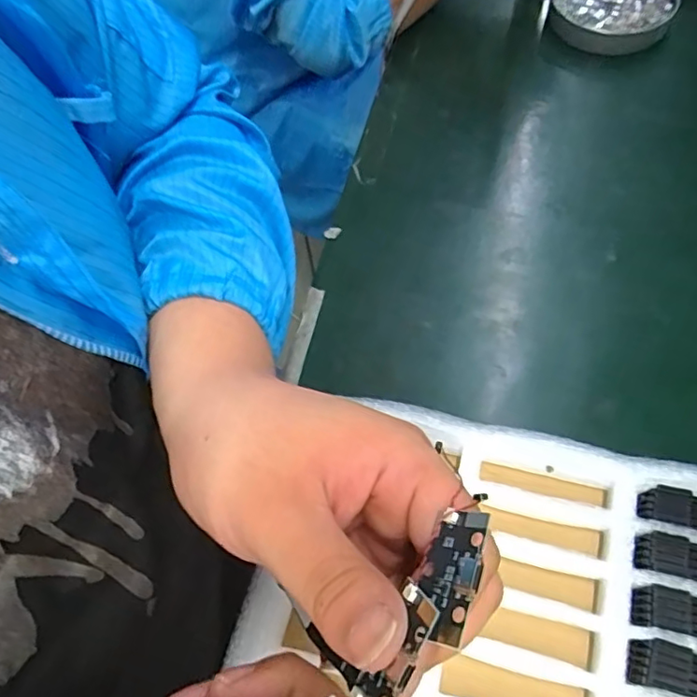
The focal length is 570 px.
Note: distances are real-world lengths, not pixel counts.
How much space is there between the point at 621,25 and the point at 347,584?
58.6 centimetres

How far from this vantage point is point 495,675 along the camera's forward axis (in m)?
0.27

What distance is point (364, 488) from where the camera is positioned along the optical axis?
0.596ft

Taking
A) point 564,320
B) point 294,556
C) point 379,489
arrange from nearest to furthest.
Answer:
point 294,556
point 379,489
point 564,320

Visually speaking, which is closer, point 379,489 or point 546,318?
point 379,489

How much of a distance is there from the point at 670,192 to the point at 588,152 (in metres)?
0.07

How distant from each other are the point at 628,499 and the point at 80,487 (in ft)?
0.83

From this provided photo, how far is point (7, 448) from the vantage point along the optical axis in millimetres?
190

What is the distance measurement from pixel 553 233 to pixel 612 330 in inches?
3.61

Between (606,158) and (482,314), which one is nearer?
(482,314)

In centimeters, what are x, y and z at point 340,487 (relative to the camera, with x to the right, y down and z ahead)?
(-0.2, 4.5, 18.2)

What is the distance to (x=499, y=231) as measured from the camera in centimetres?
44.1

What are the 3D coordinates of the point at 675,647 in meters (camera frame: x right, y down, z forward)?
(0.148, 0.136, 0.252)

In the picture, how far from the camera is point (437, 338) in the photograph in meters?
0.40

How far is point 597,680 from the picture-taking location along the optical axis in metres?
0.25

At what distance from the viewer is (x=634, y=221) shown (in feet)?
1.43

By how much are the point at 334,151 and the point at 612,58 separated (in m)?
0.35

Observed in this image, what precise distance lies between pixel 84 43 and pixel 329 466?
21.1 cm

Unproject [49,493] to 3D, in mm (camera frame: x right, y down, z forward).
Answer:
(-108, 53, 208)

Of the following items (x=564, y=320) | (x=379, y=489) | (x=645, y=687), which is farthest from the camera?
(x=564, y=320)

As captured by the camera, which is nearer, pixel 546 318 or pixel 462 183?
pixel 546 318

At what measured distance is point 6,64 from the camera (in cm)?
20.0

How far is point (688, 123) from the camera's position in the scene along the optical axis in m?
0.50
